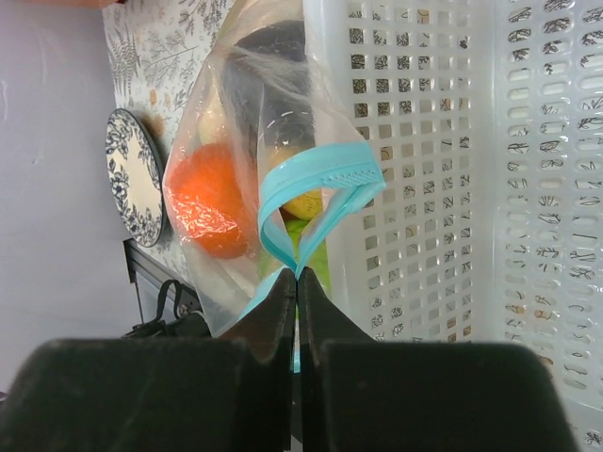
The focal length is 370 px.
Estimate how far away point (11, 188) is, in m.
0.578
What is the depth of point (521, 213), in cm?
20.7
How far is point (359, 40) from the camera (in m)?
0.163
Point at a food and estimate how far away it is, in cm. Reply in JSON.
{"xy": [212, 201], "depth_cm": 20.7}
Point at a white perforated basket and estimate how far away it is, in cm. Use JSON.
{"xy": [474, 96], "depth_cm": 20.2}
